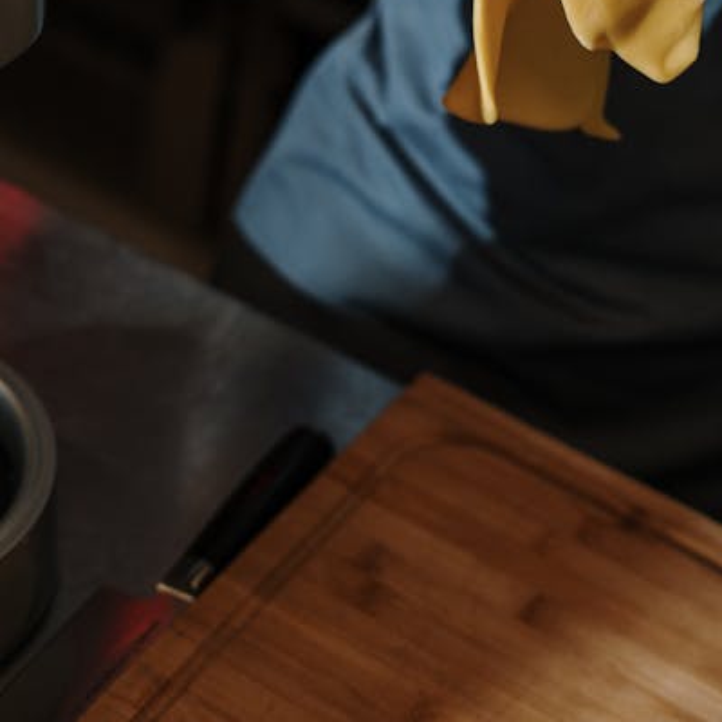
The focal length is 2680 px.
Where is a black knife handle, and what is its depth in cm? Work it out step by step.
Position in the image: (249, 509)
Edge pixels: (170, 594), (320, 434)
Apparent size = √((320 - 170)² + (594 - 434)²) = 219 px
True size ≈ 10.5 cm
Depth = focal length · true size / apparent size = 2680 · 10.5 / 219 = 128.5 cm
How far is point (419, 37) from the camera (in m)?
1.62
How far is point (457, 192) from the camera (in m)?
1.60
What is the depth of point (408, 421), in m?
1.30
